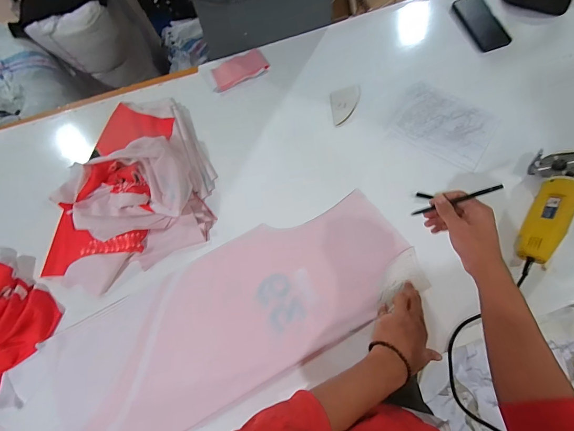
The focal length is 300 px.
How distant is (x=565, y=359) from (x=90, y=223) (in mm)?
1617

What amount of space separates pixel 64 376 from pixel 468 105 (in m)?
1.003

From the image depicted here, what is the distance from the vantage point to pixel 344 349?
0.546m

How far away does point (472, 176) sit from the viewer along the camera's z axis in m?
0.633

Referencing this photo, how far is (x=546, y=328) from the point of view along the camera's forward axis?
1.136 metres

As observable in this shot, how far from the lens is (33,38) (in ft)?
3.292

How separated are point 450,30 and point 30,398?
47.22 inches

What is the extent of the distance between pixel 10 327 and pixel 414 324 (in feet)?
2.379

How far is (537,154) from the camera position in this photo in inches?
24.29

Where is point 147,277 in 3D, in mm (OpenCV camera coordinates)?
(-276, 124, 593)

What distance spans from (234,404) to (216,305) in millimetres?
178

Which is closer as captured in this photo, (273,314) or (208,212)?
(273,314)

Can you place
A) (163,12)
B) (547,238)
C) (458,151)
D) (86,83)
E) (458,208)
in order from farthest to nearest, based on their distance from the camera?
1. (163,12)
2. (86,83)
3. (458,151)
4. (547,238)
5. (458,208)

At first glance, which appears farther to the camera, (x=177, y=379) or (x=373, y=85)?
(x=373, y=85)

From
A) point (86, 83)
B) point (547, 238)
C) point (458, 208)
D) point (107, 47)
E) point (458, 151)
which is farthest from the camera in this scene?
point (86, 83)

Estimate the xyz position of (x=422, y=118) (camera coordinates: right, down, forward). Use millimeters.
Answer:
(307, -220, 678)

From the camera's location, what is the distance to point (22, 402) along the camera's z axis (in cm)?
54.0

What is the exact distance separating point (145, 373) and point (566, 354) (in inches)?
56.33

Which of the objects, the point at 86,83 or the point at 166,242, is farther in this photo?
the point at 86,83

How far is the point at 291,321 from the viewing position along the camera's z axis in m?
0.564

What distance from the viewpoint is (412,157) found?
661 millimetres

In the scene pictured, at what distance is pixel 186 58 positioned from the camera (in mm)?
1343

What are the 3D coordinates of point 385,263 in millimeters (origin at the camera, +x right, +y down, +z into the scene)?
(192, 94, 583)
